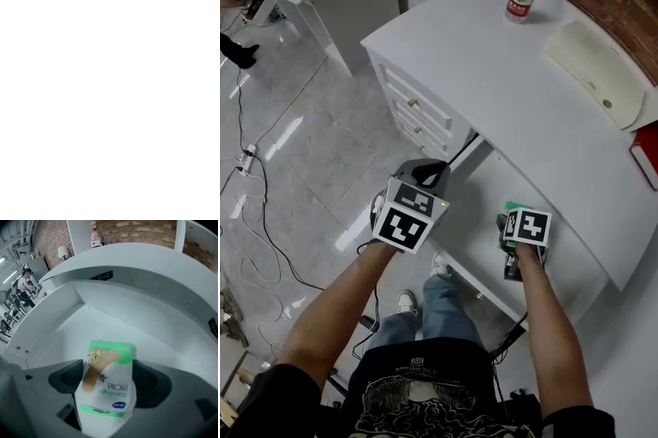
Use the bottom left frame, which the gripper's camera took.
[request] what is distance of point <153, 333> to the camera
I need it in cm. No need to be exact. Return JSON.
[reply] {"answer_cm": 12}
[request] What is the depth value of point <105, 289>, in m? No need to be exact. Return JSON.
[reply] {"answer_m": 0.11}
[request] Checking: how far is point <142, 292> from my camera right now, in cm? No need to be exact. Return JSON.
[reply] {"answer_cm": 8}
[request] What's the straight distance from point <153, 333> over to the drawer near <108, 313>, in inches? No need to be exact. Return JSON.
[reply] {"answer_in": 5}
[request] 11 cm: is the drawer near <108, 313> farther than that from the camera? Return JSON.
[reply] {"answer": true}
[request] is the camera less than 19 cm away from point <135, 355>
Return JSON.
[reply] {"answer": true}
